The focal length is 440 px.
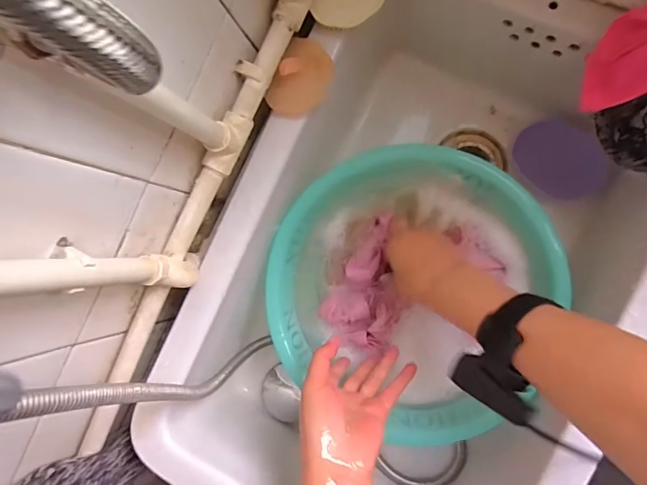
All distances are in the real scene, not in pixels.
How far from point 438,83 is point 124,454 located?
57.9cm

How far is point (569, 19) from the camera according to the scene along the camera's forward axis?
0.398 meters

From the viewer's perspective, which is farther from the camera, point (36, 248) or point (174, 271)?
point (174, 271)

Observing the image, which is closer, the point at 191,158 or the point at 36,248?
the point at 36,248

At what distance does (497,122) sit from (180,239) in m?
0.423

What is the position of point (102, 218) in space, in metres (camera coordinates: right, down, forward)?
(-0.167, -0.018, 0.330)

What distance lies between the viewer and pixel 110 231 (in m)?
0.346

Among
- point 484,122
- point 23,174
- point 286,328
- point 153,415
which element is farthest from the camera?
point 484,122

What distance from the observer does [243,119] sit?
0.399m

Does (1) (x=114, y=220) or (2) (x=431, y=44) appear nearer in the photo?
(1) (x=114, y=220)

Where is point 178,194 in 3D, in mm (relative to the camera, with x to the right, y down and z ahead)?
(-135, -45, 408)

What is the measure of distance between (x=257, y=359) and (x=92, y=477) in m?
0.248

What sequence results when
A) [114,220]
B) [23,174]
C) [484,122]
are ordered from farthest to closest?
1. [484,122]
2. [114,220]
3. [23,174]

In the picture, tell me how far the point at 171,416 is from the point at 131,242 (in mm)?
194

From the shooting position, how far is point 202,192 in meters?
0.409

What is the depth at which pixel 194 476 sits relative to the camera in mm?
428

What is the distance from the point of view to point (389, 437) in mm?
480

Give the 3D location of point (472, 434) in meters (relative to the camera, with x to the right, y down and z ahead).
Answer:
(0.158, 0.204, 0.464)

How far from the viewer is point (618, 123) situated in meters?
0.389

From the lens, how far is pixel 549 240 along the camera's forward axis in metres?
0.455

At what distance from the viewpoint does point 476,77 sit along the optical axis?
21.62 inches

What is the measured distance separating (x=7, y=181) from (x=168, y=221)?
0.168 m

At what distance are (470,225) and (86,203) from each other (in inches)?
15.72
